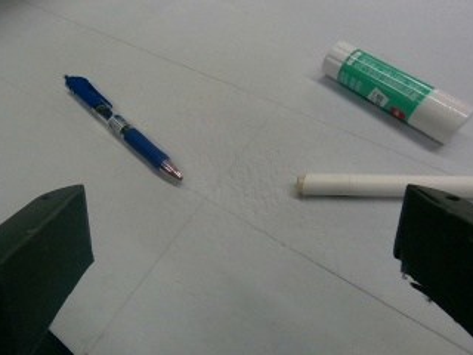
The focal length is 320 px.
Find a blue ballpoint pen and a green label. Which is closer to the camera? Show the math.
Blue ballpoint pen: at (76, 83), depth ≈ 26.0 cm
Green label: at (386, 85), depth ≈ 20.9 cm
Comparison: 20.9 < 26.0
Closer to the camera: green label
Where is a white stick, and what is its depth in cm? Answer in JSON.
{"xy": [315, 184], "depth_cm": 18.9}
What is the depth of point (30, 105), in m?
0.264
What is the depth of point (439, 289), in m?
0.079
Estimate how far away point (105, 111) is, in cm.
24.1
